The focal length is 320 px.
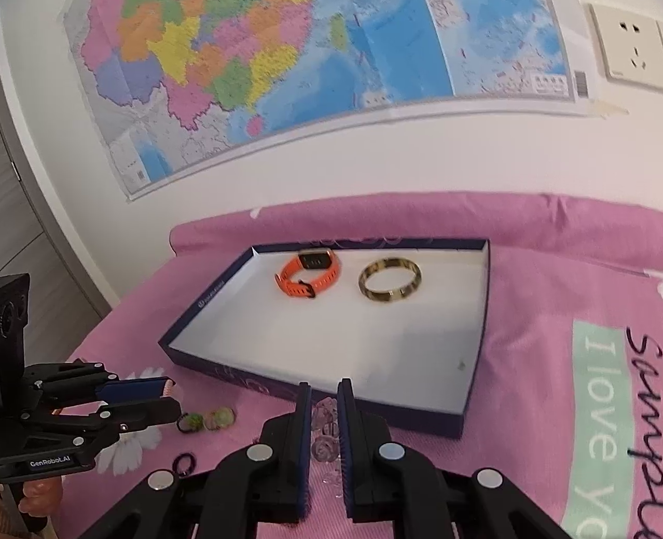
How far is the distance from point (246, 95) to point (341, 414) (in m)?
0.45

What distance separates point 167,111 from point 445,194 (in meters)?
0.50

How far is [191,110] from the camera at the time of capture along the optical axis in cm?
45.8

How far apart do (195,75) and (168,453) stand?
515 mm

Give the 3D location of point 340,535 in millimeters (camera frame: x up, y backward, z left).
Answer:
(-146, -130, -6)

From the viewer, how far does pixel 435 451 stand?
0.525 ft

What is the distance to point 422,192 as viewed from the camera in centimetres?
37.4

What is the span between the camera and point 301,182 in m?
0.46

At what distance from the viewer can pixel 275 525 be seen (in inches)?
5.61

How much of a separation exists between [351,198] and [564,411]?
0.35 meters

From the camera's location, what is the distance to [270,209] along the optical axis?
497 mm

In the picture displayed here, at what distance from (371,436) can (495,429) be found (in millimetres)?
126

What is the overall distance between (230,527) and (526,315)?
0.25 meters

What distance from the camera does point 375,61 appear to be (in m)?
0.30

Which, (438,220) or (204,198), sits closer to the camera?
(438,220)

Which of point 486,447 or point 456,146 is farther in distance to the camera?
point 456,146

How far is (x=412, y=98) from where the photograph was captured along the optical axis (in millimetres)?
314

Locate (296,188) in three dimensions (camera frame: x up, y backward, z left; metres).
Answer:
(0.124, -0.467, 0.052)

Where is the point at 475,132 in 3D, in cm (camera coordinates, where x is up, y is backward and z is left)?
(15.6, -30.3, -15.7)

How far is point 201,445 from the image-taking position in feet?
0.68

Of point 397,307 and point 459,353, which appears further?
point 397,307

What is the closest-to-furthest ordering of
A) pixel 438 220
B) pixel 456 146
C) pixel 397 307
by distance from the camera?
pixel 397 307 → pixel 456 146 → pixel 438 220

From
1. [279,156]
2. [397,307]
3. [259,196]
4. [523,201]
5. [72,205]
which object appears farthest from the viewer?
[72,205]
